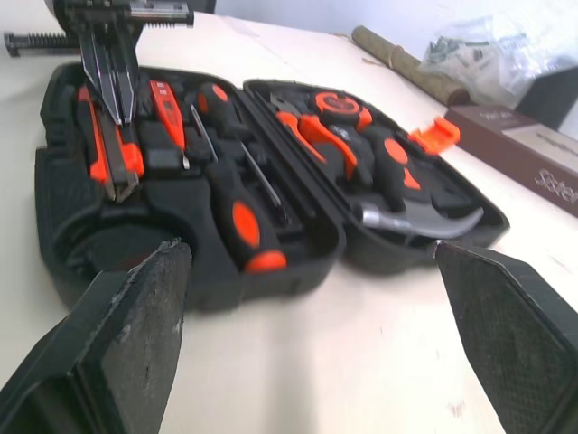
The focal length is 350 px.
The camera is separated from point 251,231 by 17.6 cm.
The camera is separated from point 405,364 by 17.0 cm.
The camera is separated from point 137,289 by 6.6 cm.
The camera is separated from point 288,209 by 21.3 cm.
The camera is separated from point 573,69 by 47.9 cm.
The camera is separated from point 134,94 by 22.7 cm.
